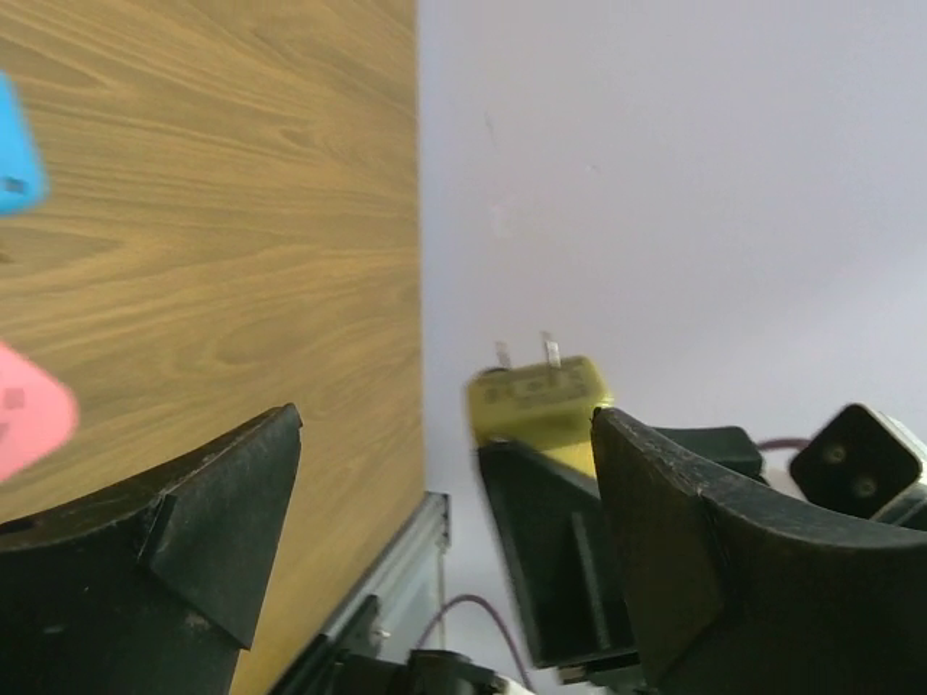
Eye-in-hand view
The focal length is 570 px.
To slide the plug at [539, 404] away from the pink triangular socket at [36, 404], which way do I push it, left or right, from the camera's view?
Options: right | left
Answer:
right
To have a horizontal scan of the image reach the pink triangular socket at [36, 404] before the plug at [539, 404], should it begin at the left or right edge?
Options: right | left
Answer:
left
